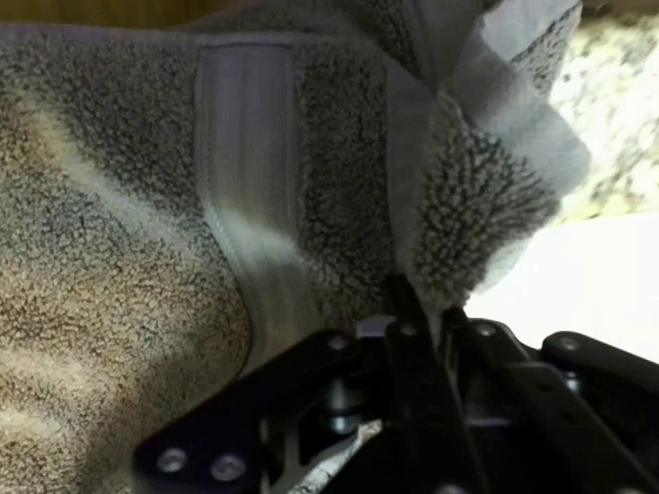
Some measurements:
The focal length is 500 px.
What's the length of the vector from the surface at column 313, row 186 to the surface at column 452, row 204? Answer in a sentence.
The estimated distance from the surface at column 452, row 204 to the surface at column 313, row 186 is 57 millimeters.
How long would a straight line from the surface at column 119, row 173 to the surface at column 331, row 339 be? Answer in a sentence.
distance from the surface at column 119, row 173 to the surface at column 331, row 339 is roughly 113 millimeters
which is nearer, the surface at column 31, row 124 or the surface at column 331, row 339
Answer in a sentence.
Between the surface at column 31, row 124 and the surface at column 331, row 339, the lens is nearest to the surface at column 331, row 339.
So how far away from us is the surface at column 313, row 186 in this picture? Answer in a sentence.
The distance from the camera to the surface at column 313, row 186 comes out to 187 millimeters.
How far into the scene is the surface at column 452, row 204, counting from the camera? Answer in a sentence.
Looking through the camera, the surface at column 452, row 204 is about 150 millimeters away.
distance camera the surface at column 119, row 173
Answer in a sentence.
The depth of the surface at column 119, row 173 is 186 millimeters.
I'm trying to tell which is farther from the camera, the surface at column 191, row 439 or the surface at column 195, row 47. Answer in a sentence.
Between the surface at column 191, row 439 and the surface at column 195, row 47, the more distant from the lens is the surface at column 195, row 47.
